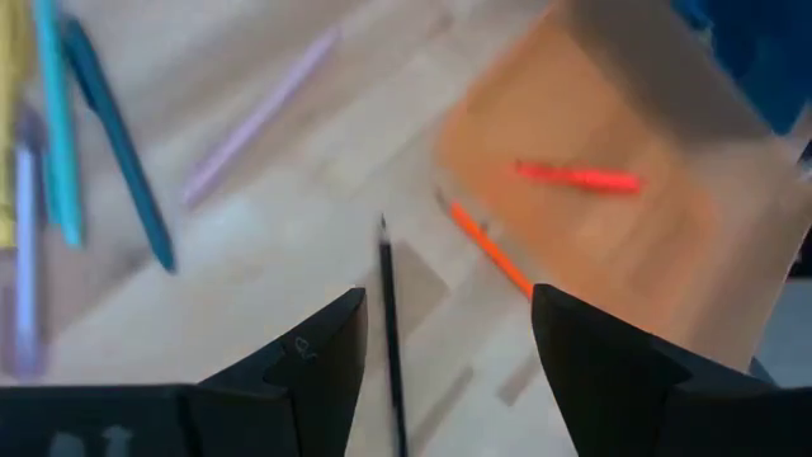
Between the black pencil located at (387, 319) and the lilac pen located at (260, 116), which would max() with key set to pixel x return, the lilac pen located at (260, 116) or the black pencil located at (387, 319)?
the black pencil
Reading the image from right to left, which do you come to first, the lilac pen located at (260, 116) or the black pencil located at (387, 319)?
the black pencil
